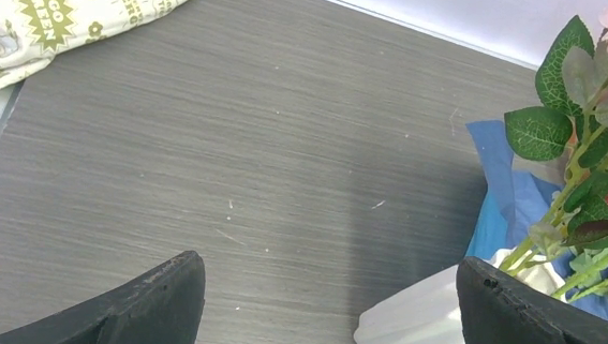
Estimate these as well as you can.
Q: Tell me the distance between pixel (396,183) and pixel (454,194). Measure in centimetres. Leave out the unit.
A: 9
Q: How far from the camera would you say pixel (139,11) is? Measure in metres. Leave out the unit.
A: 0.59
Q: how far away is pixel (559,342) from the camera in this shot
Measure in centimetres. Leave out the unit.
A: 7
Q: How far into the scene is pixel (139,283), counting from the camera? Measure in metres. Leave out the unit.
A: 0.11
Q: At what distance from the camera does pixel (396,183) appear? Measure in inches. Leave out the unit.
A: 24
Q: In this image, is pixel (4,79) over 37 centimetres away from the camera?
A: yes
